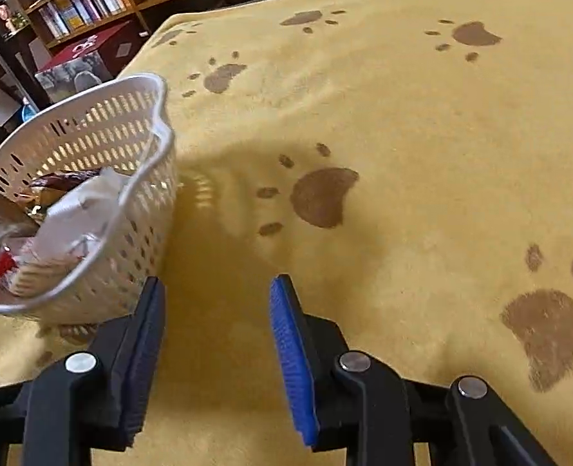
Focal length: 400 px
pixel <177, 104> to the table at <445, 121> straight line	22.4 cm.
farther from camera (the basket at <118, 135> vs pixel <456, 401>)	The basket at <118, 135>.
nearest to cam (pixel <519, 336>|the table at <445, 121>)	Pixel <519, 336>.
